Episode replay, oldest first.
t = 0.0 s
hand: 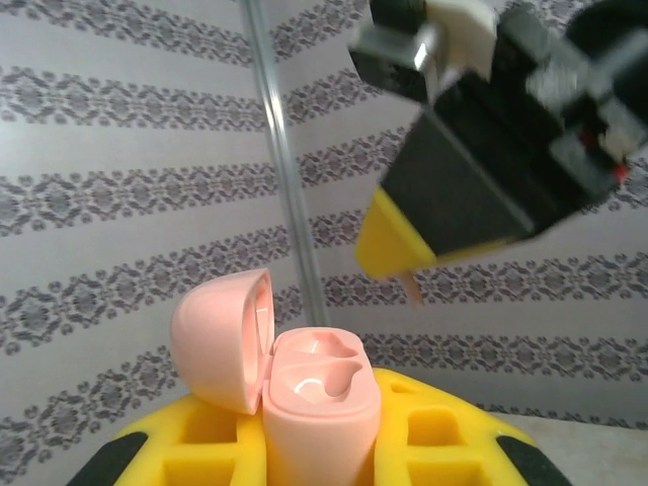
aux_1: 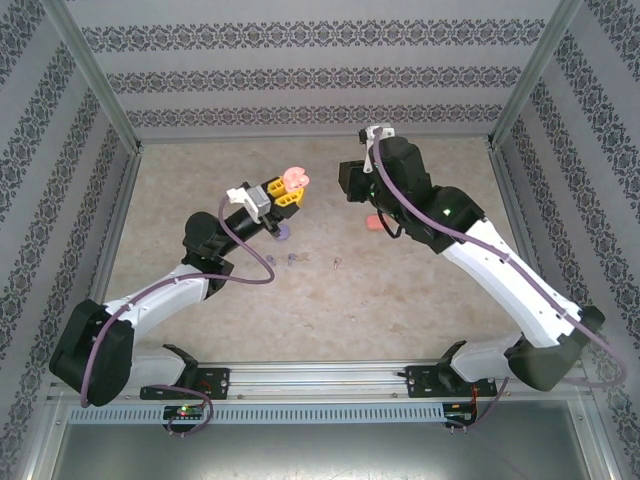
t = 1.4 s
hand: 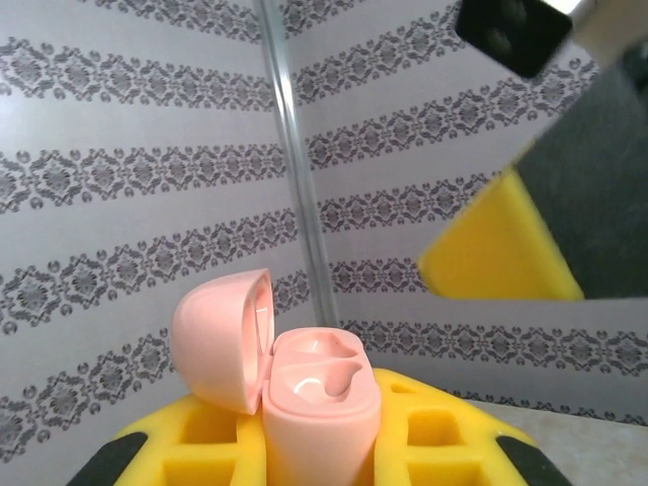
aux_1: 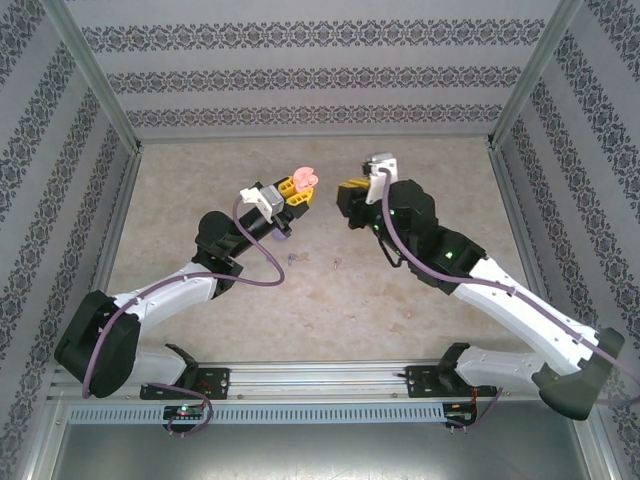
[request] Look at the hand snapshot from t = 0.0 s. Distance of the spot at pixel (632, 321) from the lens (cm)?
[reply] About 59 centimeters.
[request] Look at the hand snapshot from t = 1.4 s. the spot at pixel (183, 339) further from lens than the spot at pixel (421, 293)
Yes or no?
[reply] No.
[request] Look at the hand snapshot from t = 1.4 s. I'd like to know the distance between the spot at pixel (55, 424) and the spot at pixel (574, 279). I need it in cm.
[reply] About 57 centimeters.
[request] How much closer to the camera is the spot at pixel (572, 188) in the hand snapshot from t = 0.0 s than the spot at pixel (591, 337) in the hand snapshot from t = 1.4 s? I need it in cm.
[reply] 48 centimeters.
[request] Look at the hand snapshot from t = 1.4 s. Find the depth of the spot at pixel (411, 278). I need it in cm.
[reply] About 77 centimeters.
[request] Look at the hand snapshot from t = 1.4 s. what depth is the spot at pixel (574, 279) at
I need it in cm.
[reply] About 9 centimeters.
